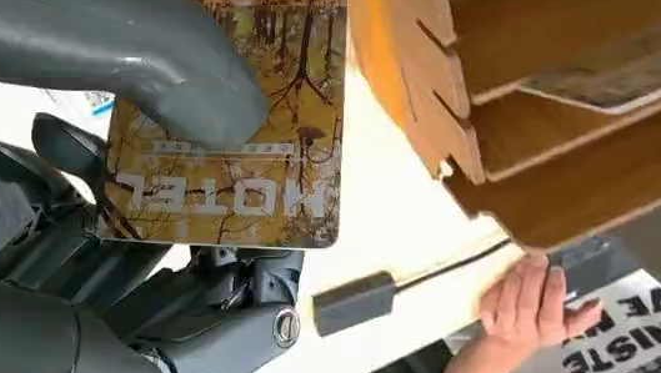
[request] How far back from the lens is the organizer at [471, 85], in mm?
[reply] 189
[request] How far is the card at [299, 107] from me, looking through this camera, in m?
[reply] 0.124
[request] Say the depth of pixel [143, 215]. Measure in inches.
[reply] 4.8
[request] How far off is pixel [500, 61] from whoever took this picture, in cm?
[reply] 19.6
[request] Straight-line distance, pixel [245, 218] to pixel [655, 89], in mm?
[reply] 113
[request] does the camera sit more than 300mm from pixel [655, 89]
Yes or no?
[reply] No.
